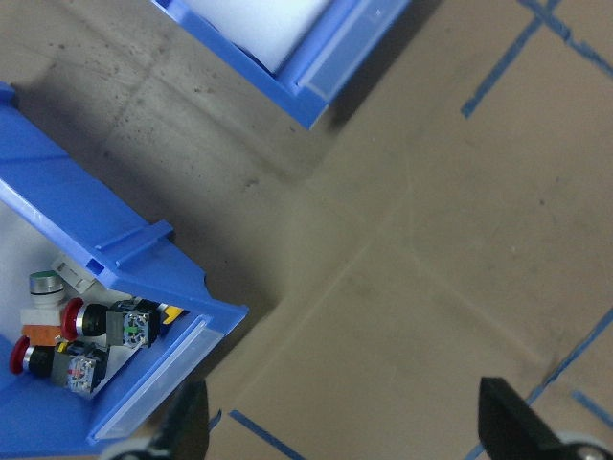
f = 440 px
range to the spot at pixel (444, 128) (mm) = 403
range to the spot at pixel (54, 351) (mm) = 415
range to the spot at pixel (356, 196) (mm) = 419
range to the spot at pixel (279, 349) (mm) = 453
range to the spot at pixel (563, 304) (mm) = 432
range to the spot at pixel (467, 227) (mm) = 421
